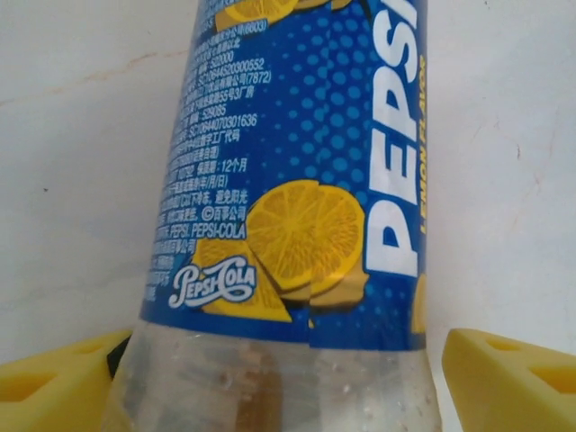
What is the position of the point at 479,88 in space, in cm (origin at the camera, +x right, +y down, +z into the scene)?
(7.5, -5.0, 13.8)

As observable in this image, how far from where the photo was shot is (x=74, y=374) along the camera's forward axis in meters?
0.07

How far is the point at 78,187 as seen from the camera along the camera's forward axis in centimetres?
10.3

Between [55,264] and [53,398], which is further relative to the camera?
[55,264]

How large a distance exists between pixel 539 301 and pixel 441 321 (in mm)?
39

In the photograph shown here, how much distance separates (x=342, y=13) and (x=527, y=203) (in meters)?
0.11

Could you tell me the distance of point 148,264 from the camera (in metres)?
0.10

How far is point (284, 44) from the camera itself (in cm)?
5.9

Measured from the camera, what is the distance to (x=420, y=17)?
0.07 meters

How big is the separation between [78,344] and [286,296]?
6.2 centimetres

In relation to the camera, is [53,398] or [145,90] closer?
[53,398]

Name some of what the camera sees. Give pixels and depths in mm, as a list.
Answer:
- plastic bottle (298, 180): 53 mm

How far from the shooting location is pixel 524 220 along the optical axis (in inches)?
5.08

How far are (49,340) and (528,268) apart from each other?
0.15 meters

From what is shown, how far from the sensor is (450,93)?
0.443 feet

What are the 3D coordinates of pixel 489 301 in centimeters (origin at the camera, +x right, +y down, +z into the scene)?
(6.8, 2.9, 12.0)

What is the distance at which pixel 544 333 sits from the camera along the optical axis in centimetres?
12.1

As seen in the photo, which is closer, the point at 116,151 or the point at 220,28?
the point at 220,28
